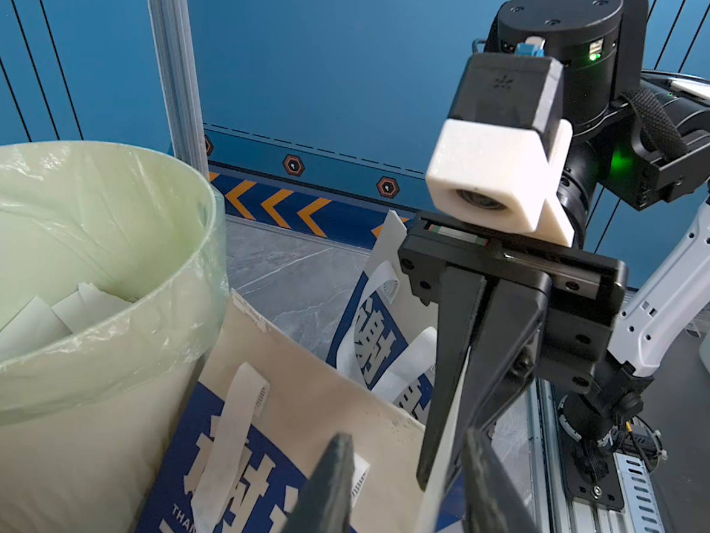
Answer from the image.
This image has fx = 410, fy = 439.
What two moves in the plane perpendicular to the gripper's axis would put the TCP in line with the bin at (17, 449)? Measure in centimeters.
23.4 cm left, 13.4 cm down

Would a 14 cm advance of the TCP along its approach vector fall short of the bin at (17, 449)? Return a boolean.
False

